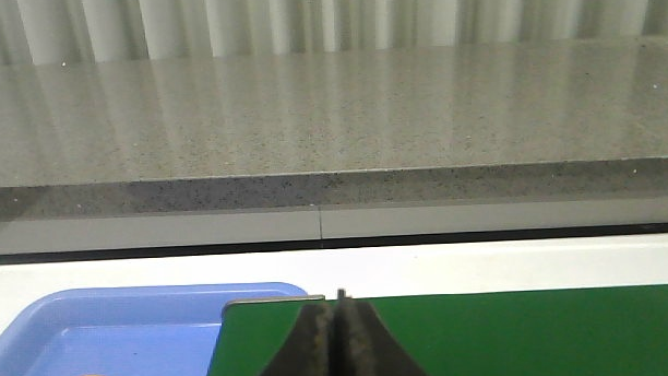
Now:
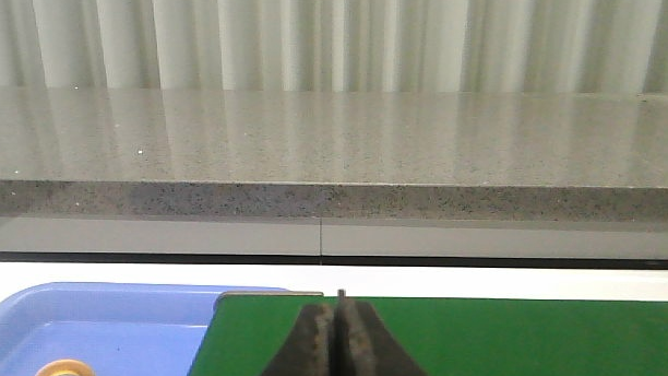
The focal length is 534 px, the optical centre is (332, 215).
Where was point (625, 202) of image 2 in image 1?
[619, 173]
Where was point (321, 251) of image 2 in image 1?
[321, 235]
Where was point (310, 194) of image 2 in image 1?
[307, 183]
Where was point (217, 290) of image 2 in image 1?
[223, 289]
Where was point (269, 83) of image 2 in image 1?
[258, 48]
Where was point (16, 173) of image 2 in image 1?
[16, 178]
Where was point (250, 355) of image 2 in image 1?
[258, 371]
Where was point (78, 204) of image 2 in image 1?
[79, 206]
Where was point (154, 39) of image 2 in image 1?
[137, 9]
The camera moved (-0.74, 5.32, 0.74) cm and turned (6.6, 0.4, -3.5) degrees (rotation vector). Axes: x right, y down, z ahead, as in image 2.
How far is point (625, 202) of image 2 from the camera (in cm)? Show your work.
Same point in image 1: (619, 173)
Lens distortion: small
Without the rotation = (619, 173) rotated by (-6.6, -0.4, 3.5) degrees = (614, 252)
Parallax in y = 252 - 202 = 50 px
Pixels from centre = 252 - 215 = 37 px
Depth = (focal length · move down - pixels from centre · move ahead) / parallax = (534 · 5.32 - 37 · 0.74) / 50 = (2840.88 - 27.38) / 50 = 2813.5 / 50 = 56.3 cm
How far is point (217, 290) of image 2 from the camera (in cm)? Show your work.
Same point in image 1: (223, 289)
Lens distortion: small
Without the rotation = (223, 289) rotated by (-6.6, -0.4, 3.5) degrees = (210, 346)
Parallax in y = 346 - 290 = 56 px
Pixels from centre = 346 - 215 = 131 px
Depth = (focal length · move down - pixels from centre · move ahead) / parallax = (534 · 5.32 - 131 · 0.74) / 56 = (2840.88 - 96.94) / 56 = 2743.94 / 56 = 49.0 cm
